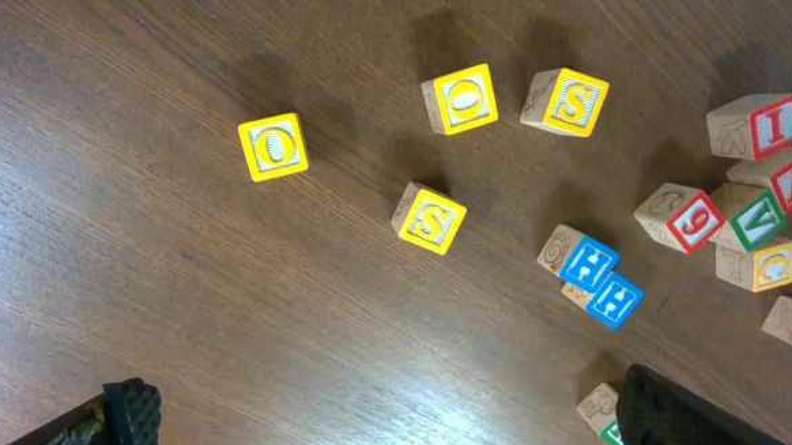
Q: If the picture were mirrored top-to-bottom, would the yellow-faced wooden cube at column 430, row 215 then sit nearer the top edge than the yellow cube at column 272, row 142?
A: yes
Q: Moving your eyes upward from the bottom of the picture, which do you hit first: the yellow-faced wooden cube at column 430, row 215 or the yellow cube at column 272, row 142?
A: the yellow-faced wooden cube
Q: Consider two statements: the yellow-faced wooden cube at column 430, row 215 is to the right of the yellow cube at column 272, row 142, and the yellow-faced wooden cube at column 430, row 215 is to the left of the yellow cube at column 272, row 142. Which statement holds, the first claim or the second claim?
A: the first claim
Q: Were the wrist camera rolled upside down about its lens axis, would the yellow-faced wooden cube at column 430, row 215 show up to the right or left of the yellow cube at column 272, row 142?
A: left
